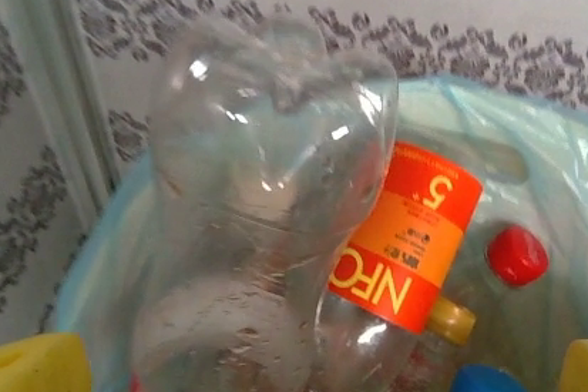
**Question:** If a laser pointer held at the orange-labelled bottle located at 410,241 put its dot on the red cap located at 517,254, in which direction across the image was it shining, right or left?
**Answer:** right

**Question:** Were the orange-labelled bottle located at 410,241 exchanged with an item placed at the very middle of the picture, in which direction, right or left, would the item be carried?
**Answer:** right

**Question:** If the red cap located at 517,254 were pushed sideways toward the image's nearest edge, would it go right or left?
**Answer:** right

